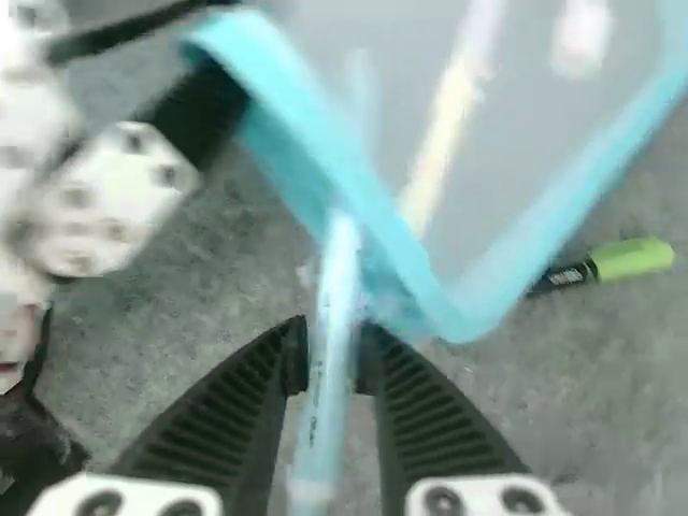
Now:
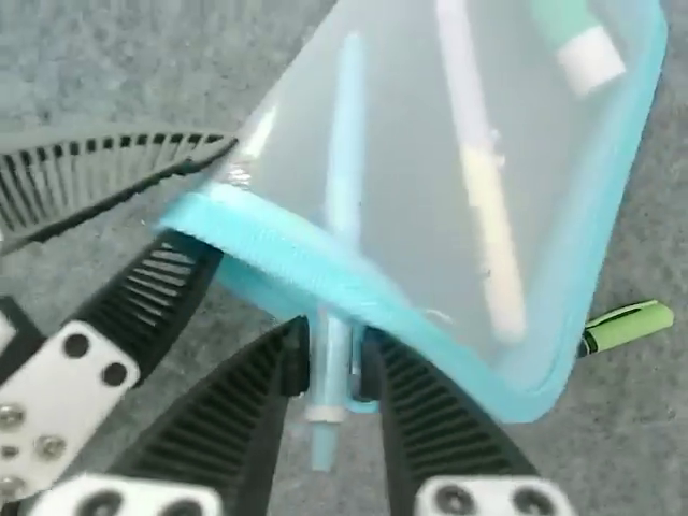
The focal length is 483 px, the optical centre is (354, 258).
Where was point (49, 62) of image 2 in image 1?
out of view
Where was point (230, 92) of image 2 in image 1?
out of view
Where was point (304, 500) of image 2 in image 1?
hidden
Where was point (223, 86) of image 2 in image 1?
out of view
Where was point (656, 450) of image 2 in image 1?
[630, 376]
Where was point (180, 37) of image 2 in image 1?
out of view
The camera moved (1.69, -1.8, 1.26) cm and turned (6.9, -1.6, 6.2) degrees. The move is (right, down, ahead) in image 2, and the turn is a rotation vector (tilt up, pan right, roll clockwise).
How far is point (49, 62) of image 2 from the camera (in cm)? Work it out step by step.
Same point in image 1: out of view, so can't triangulate
Estimated depth: about 22.1 cm
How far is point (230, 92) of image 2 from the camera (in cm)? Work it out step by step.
Same point in image 1: out of view, so can't triangulate
Estimated depth: about 22.6 cm
